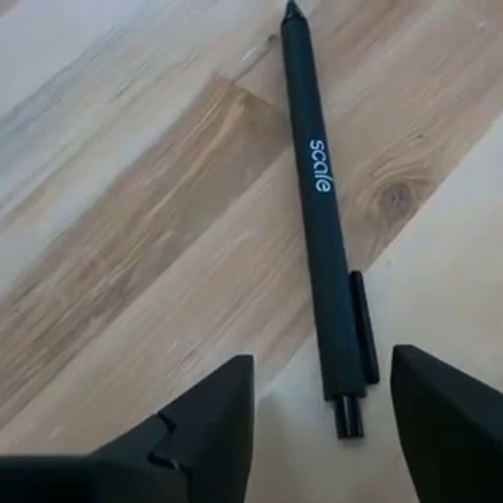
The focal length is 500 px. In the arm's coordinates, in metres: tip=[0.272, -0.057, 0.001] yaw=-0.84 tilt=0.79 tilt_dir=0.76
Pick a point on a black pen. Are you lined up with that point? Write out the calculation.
Black pen: at (322, 218)
Spot straight below the gripper: (325, 385)
Gap right in the picture ≈ 0.001 m
Gap up in the picture ≈ 0.045 m
Picture right, in the arm's axes = (cos(yaw), sin(yaw)) = (cos(-0.84), sin(-0.84)) = (0.667, -0.745)
Picture up, in the arm's axes = (-sin(yaw), cos(yaw)) = (0.745, 0.667)
Move = gap right · picture right + gap up · picture up = 0.001 · (0.667, -0.745) + 0.045 · (0.745, 0.667) = (0.034, 0.029) m
New position = tip + move = (0.272, -0.057) + (0.034, 0.029) = (0.306, -0.028) m
Length of the move = √(0.034² + 0.029²) = 0.045 m
Lined up (within 0.02 m)? 0.045 ≥ 0.02, so no
